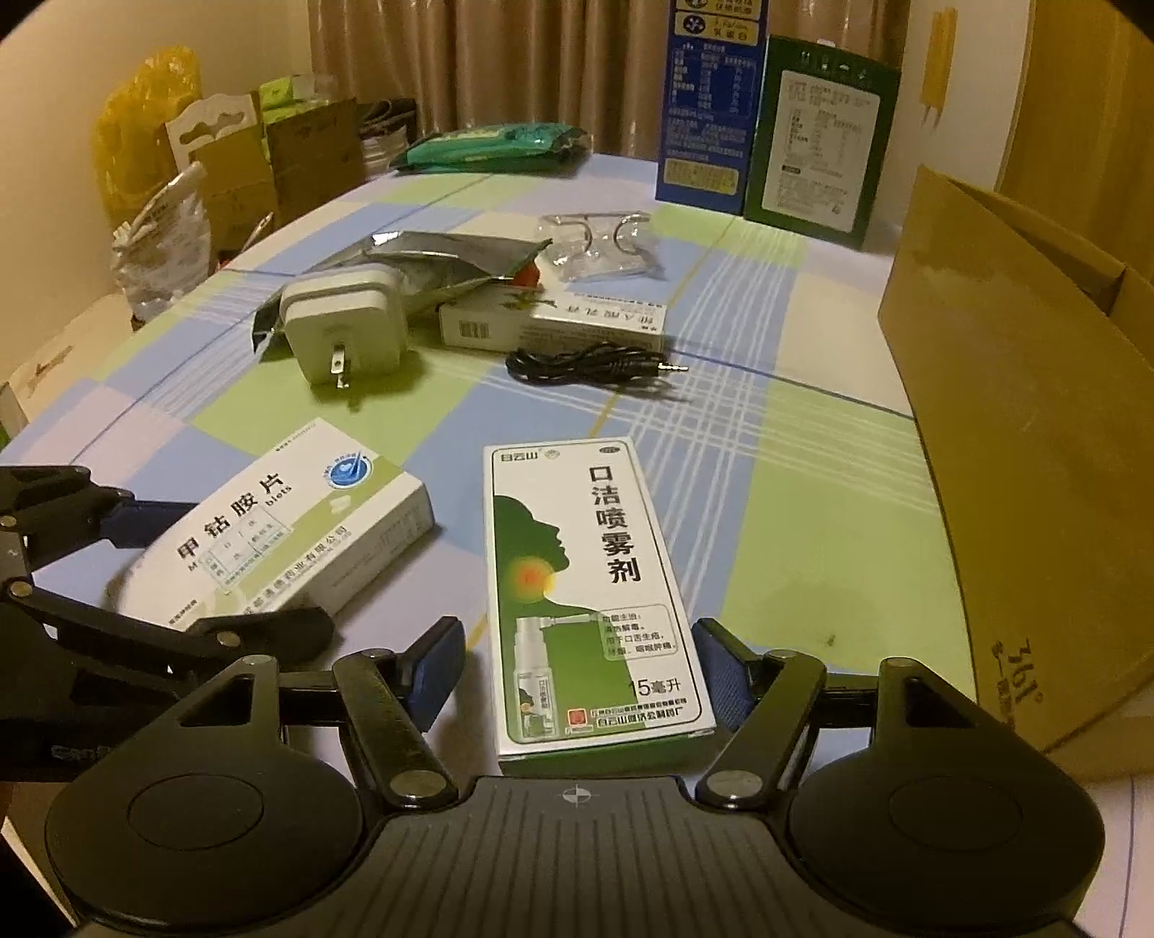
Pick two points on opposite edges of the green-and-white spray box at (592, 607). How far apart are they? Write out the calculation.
True span ≈ 5.3 cm
Opposite edges: (489, 612), (682, 604)
Span in the image = sqrt((682 - 489)^2 + (612 - 604)^2) = 193 px
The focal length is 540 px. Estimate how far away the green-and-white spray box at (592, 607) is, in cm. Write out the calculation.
Depth = focal length * true span / span in the image = 540 * 5.3 / 193 = 14.8 cm
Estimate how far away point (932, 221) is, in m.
0.23
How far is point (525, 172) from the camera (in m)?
0.52
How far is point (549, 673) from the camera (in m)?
0.14
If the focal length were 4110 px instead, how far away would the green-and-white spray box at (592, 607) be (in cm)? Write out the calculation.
Depth = focal length * true span / span in the image = 4110 * 5.3 / 193 = 112.9 cm
